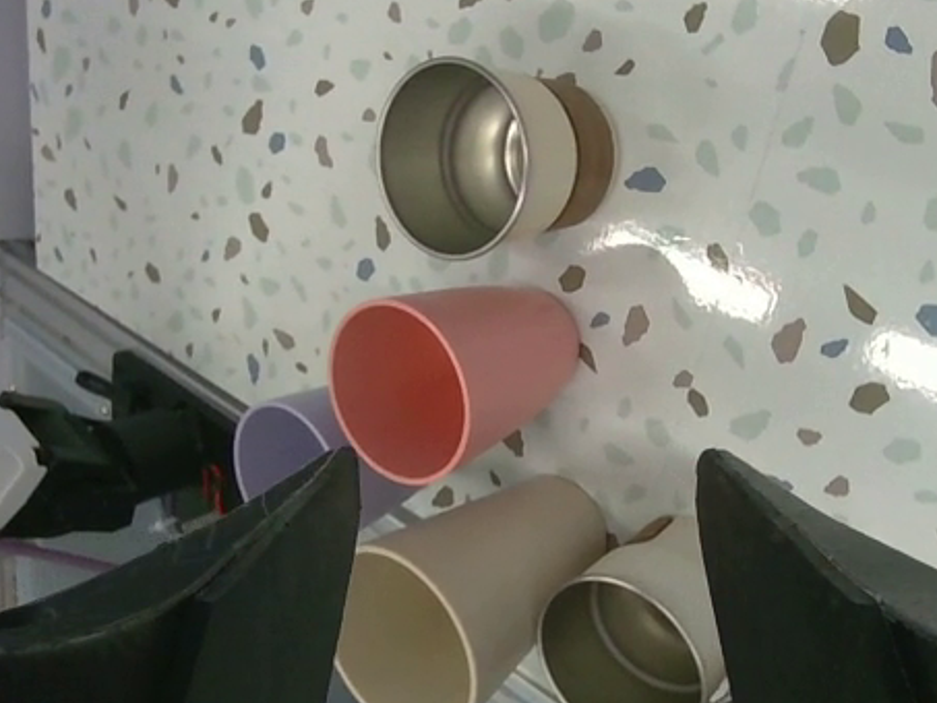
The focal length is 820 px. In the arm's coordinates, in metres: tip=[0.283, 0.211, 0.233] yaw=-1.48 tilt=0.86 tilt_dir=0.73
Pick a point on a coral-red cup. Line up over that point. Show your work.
Coral-red cup: at (414, 420)
Going straight down, the gripper lands at: (842, 315)
Offset right in the image ≈ -0.166 m
Offset up in the image ≈ -0.053 m
Image right, in the arm's axes = (cos(yaw), sin(yaw)) = (cos(-1.48), sin(-1.48)) = (0.091, -0.996)
Image up, in the arm's axes = (-sin(yaw), cos(yaw)) = (0.996, 0.091)
Move = offset right · image right + offset up · image up = -0.166 · (0.091, -0.996) + (-0.053) · (0.996, 0.091) = (-0.068, 0.161) m
Target = tip + move = (0.283, 0.211) + (-0.068, 0.161) = (0.215, 0.372) m
Length of the move = √((-0.068)² + 0.161²) = 0.175 m
Already lined up (within 0.02 m)? 0.175 ≥ 0.02, so no
